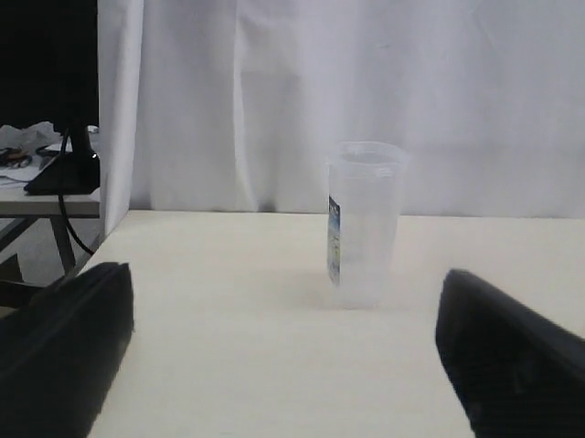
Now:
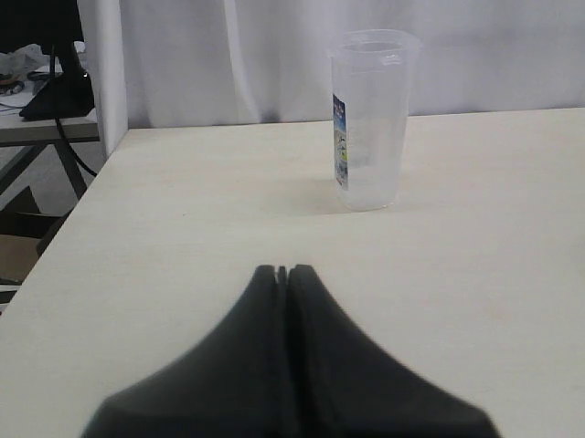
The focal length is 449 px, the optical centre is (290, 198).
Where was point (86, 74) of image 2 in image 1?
[95, 155]
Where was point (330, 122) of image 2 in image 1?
[325, 217]
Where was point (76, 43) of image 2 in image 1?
[89, 127]
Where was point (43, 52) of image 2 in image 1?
[55, 129]
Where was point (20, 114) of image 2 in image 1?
[25, 188]
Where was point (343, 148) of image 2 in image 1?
[336, 247]
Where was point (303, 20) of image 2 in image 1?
[304, 123]
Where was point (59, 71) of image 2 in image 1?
[69, 150]
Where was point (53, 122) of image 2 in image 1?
[56, 198]
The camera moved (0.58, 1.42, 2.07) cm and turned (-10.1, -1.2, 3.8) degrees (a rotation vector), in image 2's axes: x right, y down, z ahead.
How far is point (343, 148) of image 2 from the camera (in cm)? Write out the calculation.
Same point in image 1: (336, 247)
Lens distortion: small
Without the rotation = (336, 247) rotated by (10.1, 1.2, -3.8) degrees = (346, 164)
Shift in y = 164 − 148 = 16 px
Pixels from centre = 164 − 198 = -34 px
Depth = (focal length × move down − pixels from centre × move ahead) / shift = (449 × 1.42 − (-34) × 2.07) / 16 = (637.58 − (-70.38)) / 16 = 707.96 / 16 = 44.2 cm
